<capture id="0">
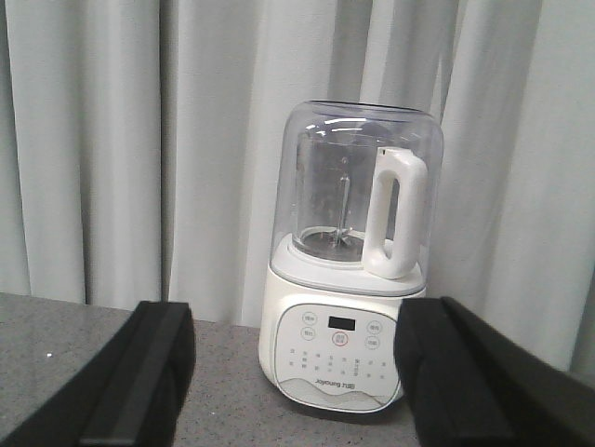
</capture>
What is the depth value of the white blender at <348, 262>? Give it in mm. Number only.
571

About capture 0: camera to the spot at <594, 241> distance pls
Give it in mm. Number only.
653

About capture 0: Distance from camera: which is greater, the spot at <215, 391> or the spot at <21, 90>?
spot at <21, 90>

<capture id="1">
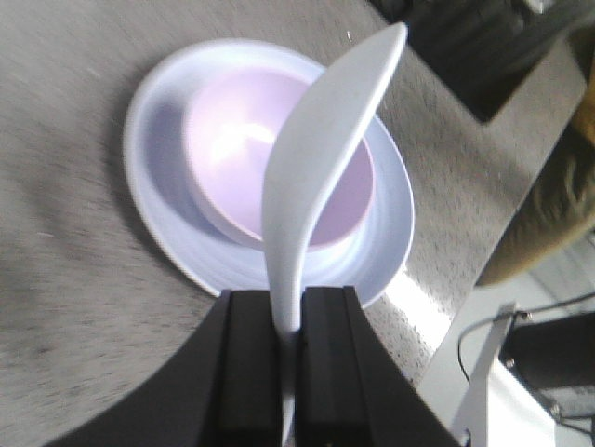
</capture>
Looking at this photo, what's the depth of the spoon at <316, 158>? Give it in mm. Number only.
105

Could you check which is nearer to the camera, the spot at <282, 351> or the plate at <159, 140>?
spot at <282, 351>

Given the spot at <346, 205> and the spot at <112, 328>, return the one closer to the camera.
spot at <112, 328>

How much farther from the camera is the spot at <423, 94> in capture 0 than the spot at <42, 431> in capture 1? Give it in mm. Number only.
438

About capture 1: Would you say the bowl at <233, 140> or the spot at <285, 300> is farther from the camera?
bowl at <233, 140>

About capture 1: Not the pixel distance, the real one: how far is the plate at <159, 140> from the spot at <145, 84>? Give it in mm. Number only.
61

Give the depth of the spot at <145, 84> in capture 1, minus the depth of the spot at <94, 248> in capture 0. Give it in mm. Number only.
-431

